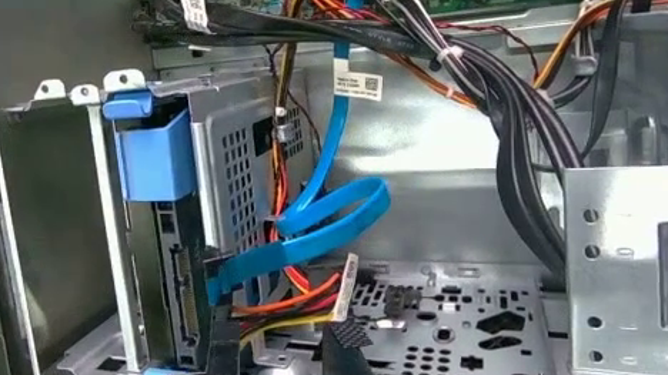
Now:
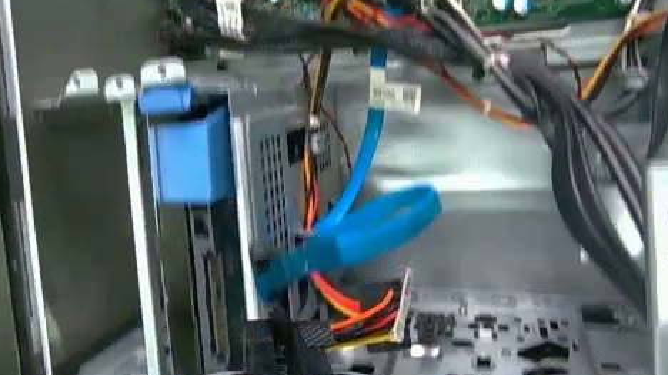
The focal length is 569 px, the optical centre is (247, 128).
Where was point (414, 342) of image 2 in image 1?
[381, 316]
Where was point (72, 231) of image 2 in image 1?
[51, 224]
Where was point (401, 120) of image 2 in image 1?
[367, 104]
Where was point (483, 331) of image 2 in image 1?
[447, 303]
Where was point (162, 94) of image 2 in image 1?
[123, 102]
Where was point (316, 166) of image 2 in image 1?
[284, 153]
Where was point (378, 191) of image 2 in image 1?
[350, 172]
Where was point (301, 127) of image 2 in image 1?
[269, 117]
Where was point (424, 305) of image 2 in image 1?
[394, 278]
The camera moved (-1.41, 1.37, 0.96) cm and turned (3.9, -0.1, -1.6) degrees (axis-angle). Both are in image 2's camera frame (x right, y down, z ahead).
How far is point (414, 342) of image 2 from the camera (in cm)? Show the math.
Match in image 1: (381, 316)
Lens distortion: small
Corrected for the turn = (381, 316) rotated by (-3.9, 0.1, 1.6) degrees = (380, 364)
Disparity in x = 380 − 414 = -34 px
Pixels from centre = 380 − 247 = 133 px
Depth = (focal length × move right − pixels from centre × move ahead) / disparity = (569 × (-1.41) − 133 × 0.96) / (-34) = (-802.29 − 127.68) / (-34) = -929.97 / (-34) = 27.4 cm
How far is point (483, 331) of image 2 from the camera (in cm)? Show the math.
Match in image 1: (447, 303)
Lens distortion: small
Corrected for the turn = (447, 303) rotated by (-3.9, 0.1, 1.6) degrees = (447, 352)
Disparity in x = 447 − 483 = -36 px
Pixels from centre = 447 − 247 = 200 px
Depth = (focal length × move right − pixels from centre × move ahead) / disparity = (569 × (-1.41) − 200 × 0.96) / (-36) = (-802.29 − 192) / (-36) = -994.29 / (-36) = 27.6 cm
